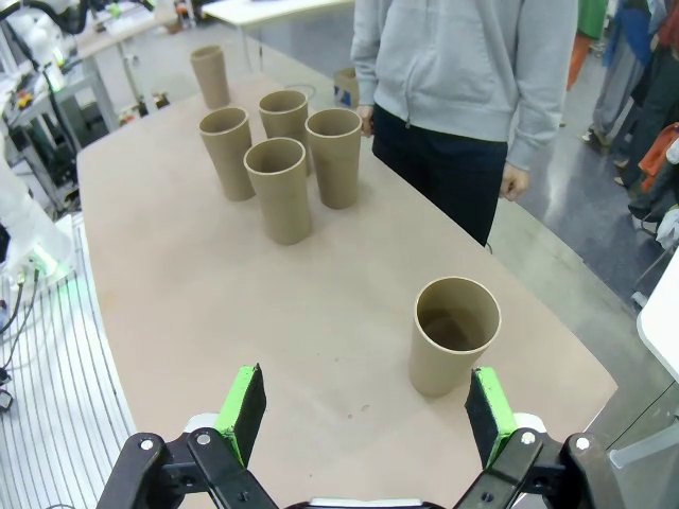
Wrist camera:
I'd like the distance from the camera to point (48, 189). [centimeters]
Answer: 190 centimeters.
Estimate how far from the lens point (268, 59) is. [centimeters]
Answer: 322 centimeters.
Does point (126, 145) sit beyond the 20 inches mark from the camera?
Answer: Yep.
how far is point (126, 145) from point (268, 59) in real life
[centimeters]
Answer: 287 centimeters.
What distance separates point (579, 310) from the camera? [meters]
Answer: 1.51 meters.
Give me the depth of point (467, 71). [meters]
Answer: 0.64 meters.
